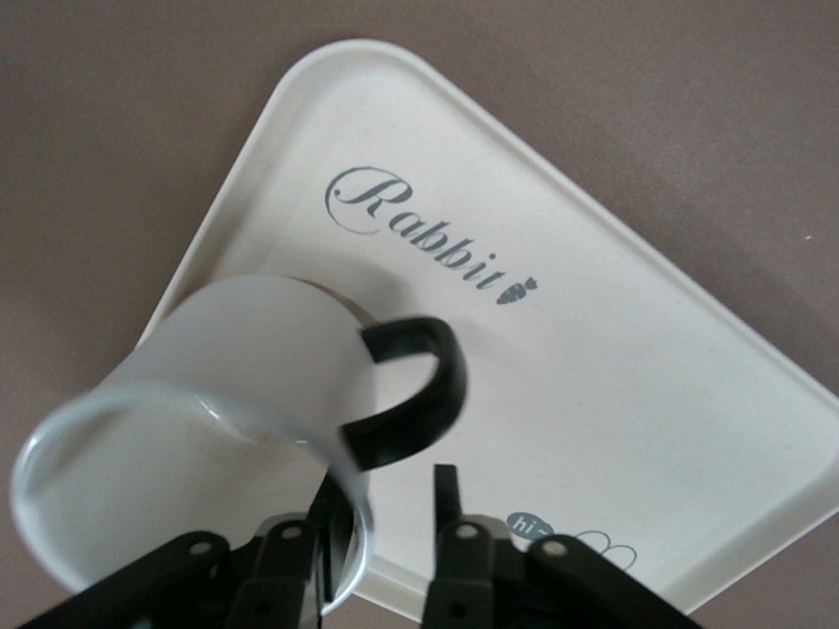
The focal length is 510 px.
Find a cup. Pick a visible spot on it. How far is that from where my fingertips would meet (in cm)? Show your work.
Where the fingertips would meet: at (391, 512), depth: about 16.4 cm
Cup: at (216, 429), depth: about 21.5 cm
Forward = object depth - fingertip depth = 21.5 - 16.4 = 5.1 cm
Right of the fingertips: about -7.7 cm
Down from the fingertips: about -1.6 cm
Total distance = sqrt(forward^2 + right^2 + down^2) = sqrt(5.1^2 + (-7.7)^2 + (-1.6)^2) = 9.4 cm
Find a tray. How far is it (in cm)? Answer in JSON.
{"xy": [633, 422], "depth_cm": 23.0}
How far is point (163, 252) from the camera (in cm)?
19.7
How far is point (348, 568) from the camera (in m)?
0.143
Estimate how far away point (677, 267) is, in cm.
20.1
